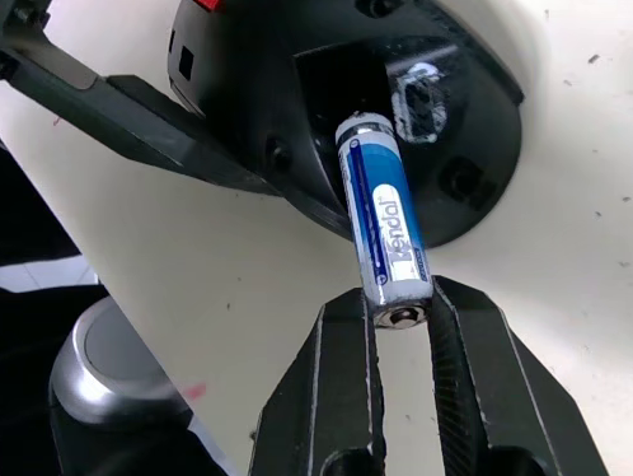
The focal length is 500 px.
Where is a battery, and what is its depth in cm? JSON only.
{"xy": [397, 285], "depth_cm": 9.2}
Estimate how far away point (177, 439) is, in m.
0.32
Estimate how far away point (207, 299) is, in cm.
16.0
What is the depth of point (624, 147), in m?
0.12
